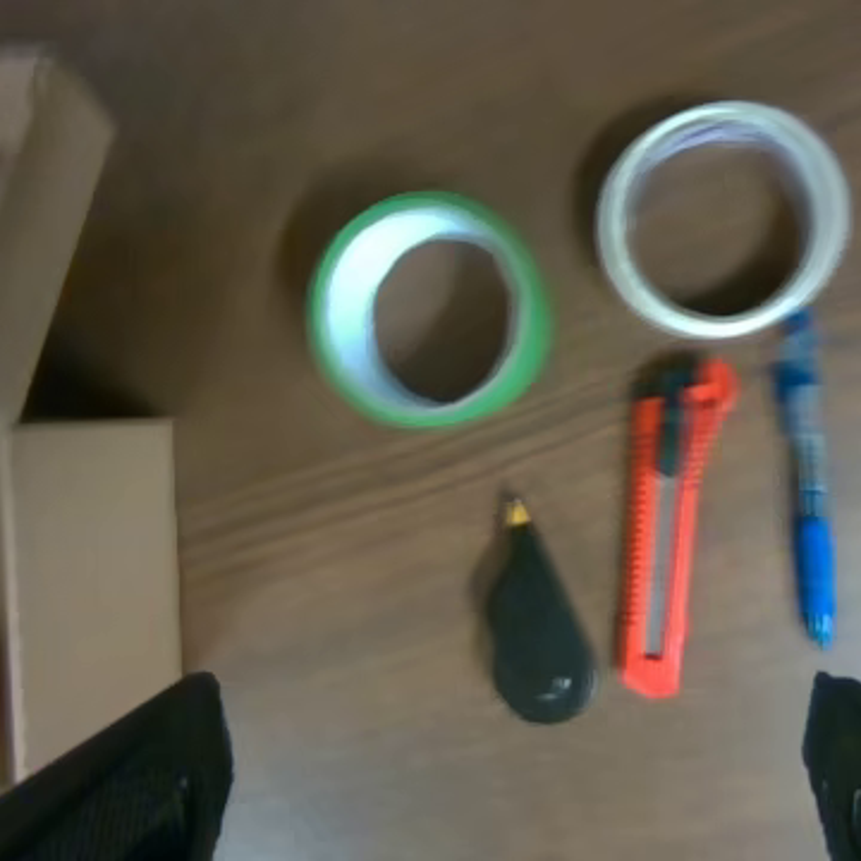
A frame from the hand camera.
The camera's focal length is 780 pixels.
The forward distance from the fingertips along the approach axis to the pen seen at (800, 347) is 23.8 cm.
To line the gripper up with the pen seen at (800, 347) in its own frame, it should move 11.4 cm right and 3.3 cm down.
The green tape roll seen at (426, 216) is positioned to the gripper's left.
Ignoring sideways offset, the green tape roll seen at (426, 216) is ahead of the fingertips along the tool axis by 24.1 cm.
